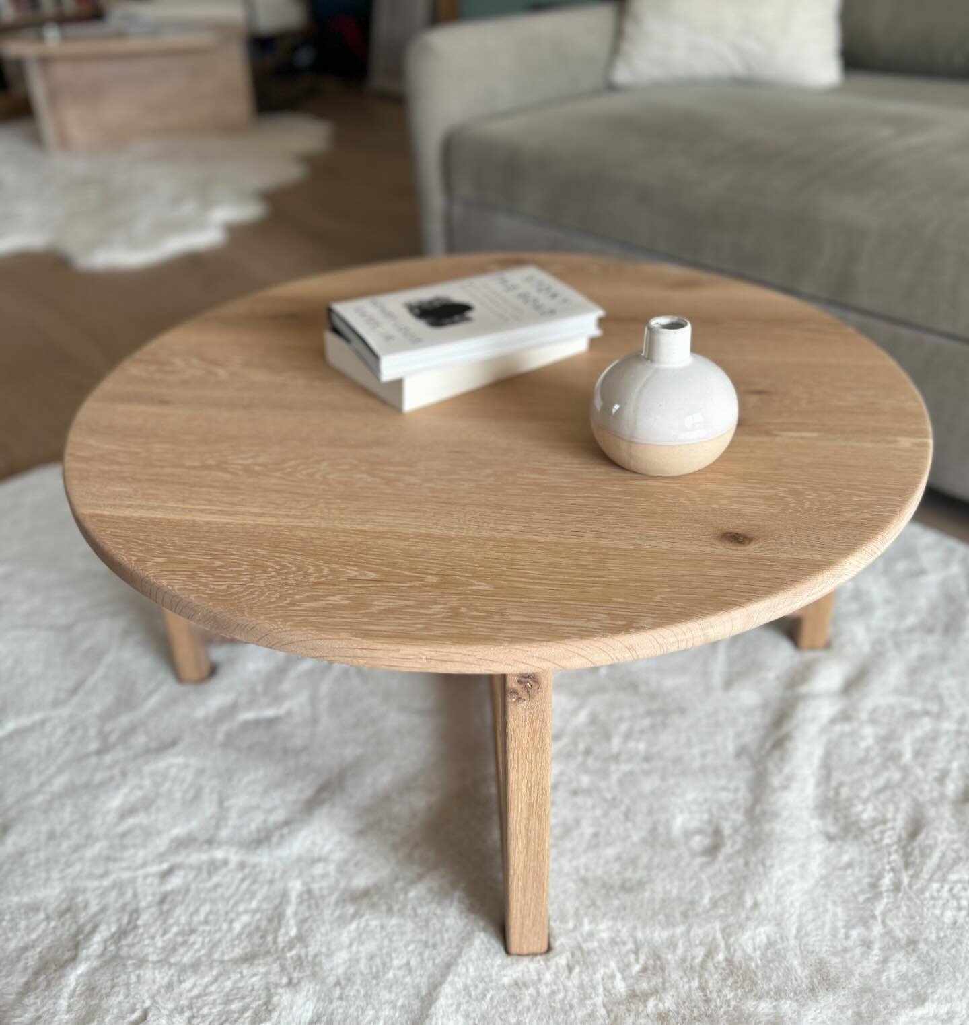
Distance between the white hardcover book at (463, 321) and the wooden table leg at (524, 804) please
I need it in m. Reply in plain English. Just about 0.49 m.
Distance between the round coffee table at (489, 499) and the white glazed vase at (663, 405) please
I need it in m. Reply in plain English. Just about 0.17 m.
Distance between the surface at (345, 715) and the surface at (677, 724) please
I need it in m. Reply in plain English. Just about 0.35 m.
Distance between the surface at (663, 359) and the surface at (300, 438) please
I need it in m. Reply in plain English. Just about 0.35 m.
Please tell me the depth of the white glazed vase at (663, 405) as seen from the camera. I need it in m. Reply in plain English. Approximately 1.26 m.
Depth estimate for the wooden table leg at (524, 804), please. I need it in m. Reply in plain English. 1.28 m or so.
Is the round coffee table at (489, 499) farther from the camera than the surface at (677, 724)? no
